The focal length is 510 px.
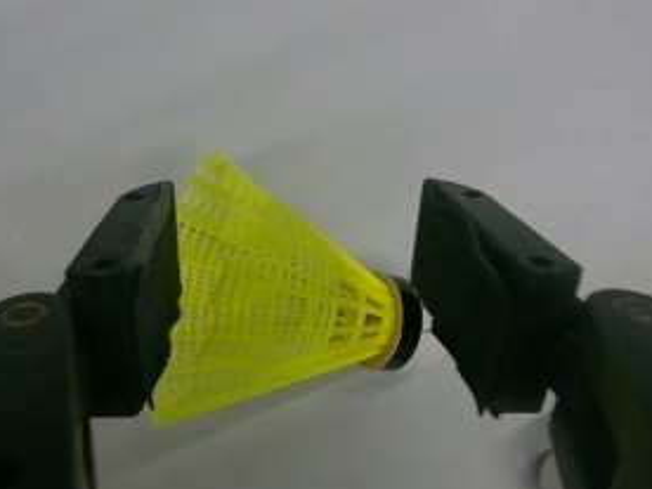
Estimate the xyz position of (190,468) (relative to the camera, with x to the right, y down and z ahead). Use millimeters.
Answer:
(-40, 67, 148)

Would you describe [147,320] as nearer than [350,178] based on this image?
Yes

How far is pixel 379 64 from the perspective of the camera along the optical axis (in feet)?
0.538

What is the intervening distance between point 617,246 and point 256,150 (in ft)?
0.401

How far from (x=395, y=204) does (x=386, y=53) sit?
0.048 meters

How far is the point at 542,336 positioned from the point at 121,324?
0.063 meters

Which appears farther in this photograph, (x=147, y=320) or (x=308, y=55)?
(x=308, y=55)

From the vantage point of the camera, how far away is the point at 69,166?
0.469 feet

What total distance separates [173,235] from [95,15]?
0.299ft

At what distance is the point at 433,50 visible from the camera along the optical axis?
0.168m

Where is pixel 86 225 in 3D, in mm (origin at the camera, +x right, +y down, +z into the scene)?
(-71, -6, 143)

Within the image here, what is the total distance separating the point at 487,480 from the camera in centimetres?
16.8

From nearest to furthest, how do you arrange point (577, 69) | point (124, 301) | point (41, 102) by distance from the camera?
point (124, 301), point (41, 102), point (577, 69)

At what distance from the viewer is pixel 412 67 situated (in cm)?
16.6

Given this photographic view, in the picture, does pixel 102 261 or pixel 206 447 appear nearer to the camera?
pixel 102 261

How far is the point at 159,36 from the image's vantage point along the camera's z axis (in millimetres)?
149

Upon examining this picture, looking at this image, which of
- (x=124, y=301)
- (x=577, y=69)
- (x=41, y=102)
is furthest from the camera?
(x=577, y=69)

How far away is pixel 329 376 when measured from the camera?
0.158 m

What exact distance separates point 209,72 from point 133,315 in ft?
0.335

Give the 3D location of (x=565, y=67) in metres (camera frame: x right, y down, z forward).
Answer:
(0.078, -0.058, 0.178)

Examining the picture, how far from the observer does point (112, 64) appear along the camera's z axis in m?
0.146

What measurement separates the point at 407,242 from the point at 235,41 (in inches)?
3.22

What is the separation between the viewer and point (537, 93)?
0.575 feet
